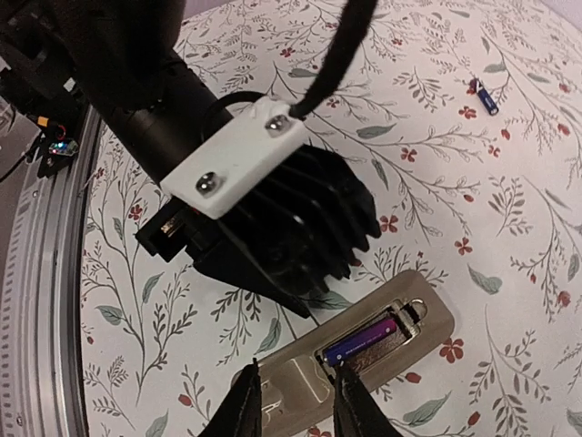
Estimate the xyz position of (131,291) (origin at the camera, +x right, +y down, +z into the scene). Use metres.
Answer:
(-0.129, 0.060, 0.221)

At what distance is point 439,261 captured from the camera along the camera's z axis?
18.6 centimetres

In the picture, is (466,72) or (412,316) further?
(466,72)

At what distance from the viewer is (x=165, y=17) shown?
0.298 feet

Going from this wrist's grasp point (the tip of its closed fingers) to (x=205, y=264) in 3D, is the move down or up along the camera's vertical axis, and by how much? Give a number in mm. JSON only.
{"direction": "up", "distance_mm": 31}

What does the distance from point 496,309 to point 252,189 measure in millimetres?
176

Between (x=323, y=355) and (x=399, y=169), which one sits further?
(x=399, y=169)

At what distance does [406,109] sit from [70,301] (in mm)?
355

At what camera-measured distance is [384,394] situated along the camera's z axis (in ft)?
0.51

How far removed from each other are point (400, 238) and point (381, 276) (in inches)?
1.15

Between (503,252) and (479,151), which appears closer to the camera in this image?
(503,252)

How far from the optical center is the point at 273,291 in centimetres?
15.7

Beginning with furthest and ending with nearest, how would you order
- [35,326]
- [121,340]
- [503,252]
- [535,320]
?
[35,326]
[121,340]
[503,252]
[535,320]

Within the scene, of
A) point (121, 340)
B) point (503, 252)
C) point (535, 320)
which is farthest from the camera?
point (121, 340)

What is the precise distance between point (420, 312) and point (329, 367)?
0.06m

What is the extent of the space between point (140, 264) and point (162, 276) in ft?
0.09

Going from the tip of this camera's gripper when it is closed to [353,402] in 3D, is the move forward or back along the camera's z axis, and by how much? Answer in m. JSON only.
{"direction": "back", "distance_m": 0.025}

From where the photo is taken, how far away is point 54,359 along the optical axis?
0.672 feet

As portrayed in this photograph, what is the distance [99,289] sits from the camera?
228mm

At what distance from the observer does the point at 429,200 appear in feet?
0.68

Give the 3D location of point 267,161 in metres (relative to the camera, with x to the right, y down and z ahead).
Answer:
(-0.006, -0.013, 0.075)

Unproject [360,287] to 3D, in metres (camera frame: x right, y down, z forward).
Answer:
(0.043, 0.045, 0.190)

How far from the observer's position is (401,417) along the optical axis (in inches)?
5.81

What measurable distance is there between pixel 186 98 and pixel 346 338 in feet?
0.48

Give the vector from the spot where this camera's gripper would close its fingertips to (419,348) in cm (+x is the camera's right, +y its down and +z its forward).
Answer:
(6.7, 1.9, 5.4)

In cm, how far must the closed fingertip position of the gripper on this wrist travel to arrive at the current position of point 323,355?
6.6

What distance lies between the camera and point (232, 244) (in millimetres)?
137
